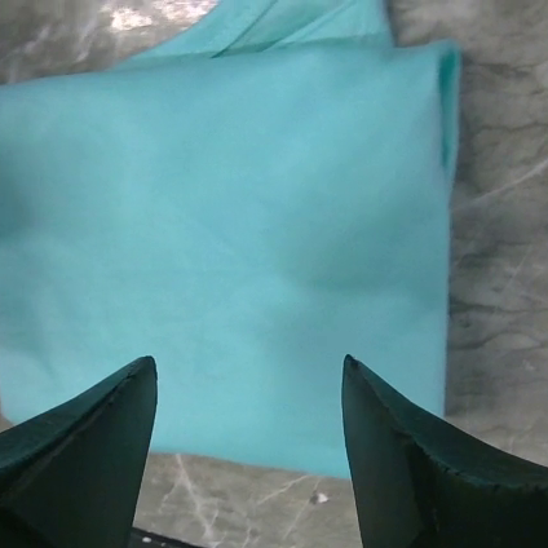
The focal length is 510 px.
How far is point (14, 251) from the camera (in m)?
0.241
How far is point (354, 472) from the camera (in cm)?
12.5
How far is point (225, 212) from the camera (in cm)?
19.4
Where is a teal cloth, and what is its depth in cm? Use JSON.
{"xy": [221, 206], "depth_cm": 19.4}
